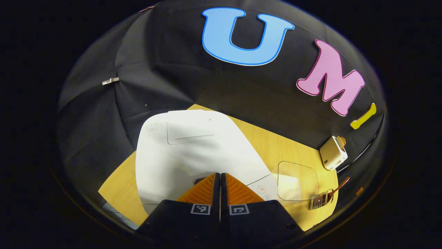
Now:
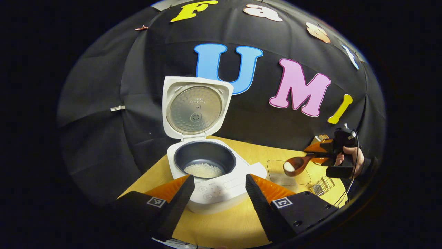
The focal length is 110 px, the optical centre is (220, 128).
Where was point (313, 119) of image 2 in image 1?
[339, 117]
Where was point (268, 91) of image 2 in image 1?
[297, 71]
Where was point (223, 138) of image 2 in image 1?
[229, 115]
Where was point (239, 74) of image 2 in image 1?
[260, 42]
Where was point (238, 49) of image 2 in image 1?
[261, 16]
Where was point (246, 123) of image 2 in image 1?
[261, 104]
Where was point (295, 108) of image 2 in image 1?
[325, 99]
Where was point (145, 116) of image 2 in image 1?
[142, 87]
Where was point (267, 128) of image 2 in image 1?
[285, 115]
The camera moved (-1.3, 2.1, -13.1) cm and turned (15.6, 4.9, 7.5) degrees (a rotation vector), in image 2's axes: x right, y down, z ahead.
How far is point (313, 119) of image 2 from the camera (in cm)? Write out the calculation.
Match in image 1: (339, 117)
Lens distortion: too large to triangulate
Depth by eye ≈ 49.9 cm
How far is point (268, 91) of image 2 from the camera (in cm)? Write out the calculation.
Match in image 1: (297, 71)
Lens distortion: too large to triangulate
Depth by eye ≈ 48.9 cm
